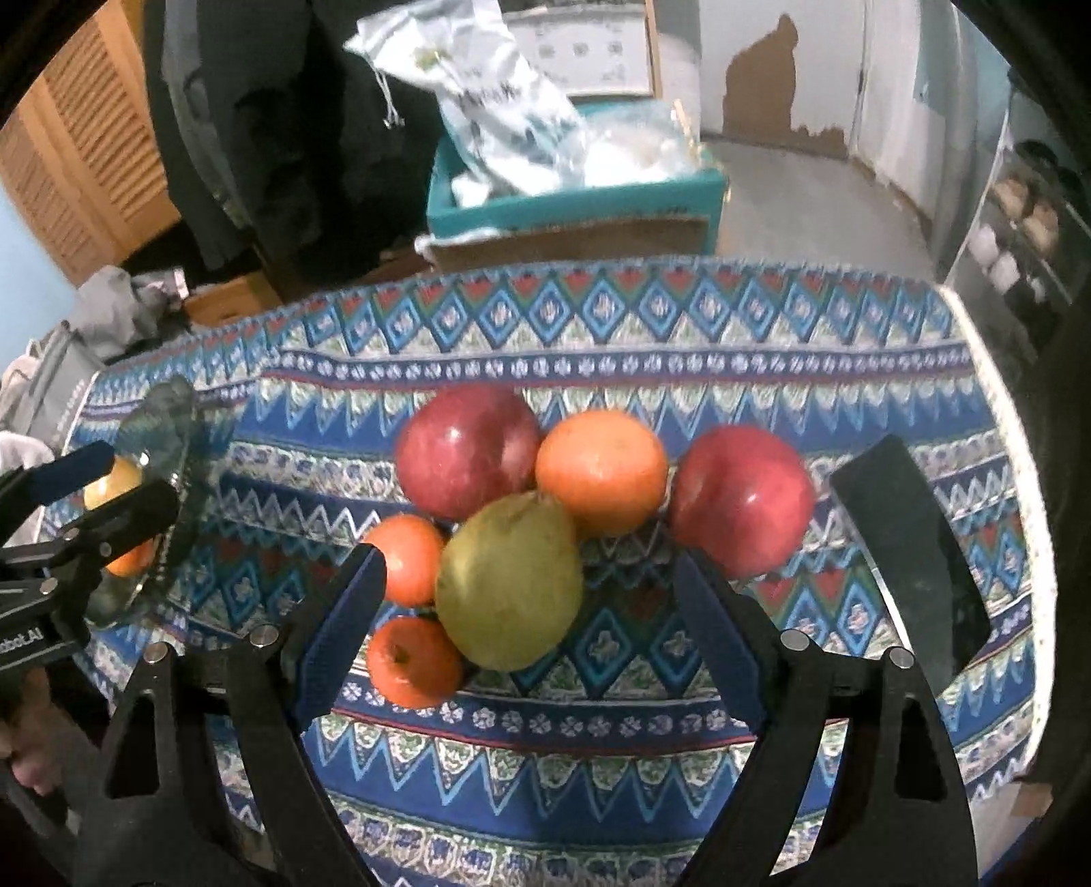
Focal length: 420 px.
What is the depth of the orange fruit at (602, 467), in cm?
19.4
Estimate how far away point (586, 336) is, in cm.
26.5
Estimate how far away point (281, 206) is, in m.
0.453
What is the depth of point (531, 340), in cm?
27.1
